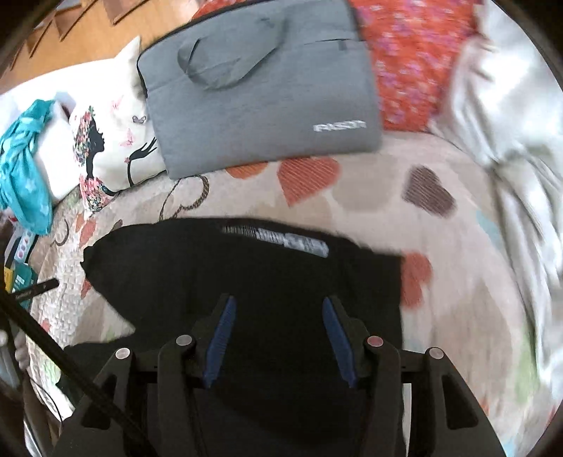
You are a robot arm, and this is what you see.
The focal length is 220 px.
Report the point-to-point distance between the spot at (383,128) and the spot at (163,128). [meters] Return JSON.
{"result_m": 0.401}
Is the gap between the camera and the spot at (163,128) smaller than 0.17m? Return JSON.
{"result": false}
How far does the camera sit from the spot at (419,119) (meters)? Return JSON.
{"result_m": 0.315}
Need depth of the spot at (216,150) from the camera. [meters] Return JSON.
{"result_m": 0.321}
Find which of the spot at (295,341) and the spot at (292,71) lies farther from the camera. Return JSON.
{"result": "spot at (292,71)"}
Depth reading at the spot at (272,360) (meters)? Return JSON.
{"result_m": 0.169}
The spot at (383,128) — depth (meters)? Return JSON.
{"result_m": 0.329}
What distance separates the spot at (272,360) from the spot at (292,71) (meters)? Return JSON.
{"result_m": 0.354}
